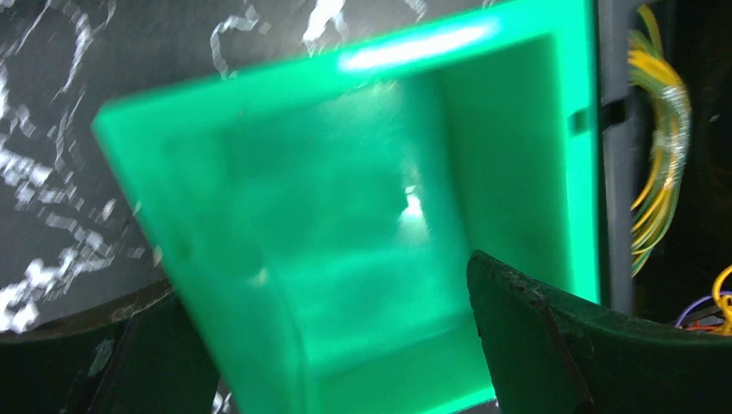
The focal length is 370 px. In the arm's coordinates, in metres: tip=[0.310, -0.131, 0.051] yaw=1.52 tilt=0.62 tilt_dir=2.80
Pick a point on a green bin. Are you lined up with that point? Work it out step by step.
Green bin: pixel (345, 259)
Where the gripper would land if lowered vertically: (341, 228)
Offset right in the picture ≈ 0.002 m
Offset up in the picture ≈ -0.016 m
Picture right, in the arm's axes = (cos(yaw), sin(yaw)) = (cos(1.52), sin(1.52)) = (0.051, 0.999)
Picture up, in the arm's axes = (-sin(yaw), cos(yaw)) = (-0.999, 0.051)
Move = offset right × picture right + offset up × picture up = 0.002 × (0.051, 0.999) + (-0.016) × (-0.999, 0.051) = (0.016, 0.001) m
Target = tip + move = (0.310, -0.131) + (0.016, 0.001) = (0.326, -0.130) m
Length of the move = √(0.016² + 0.001²) = 0.016 m
Lined up (within 0.02 m)? 0.016 < 0.02, so yes
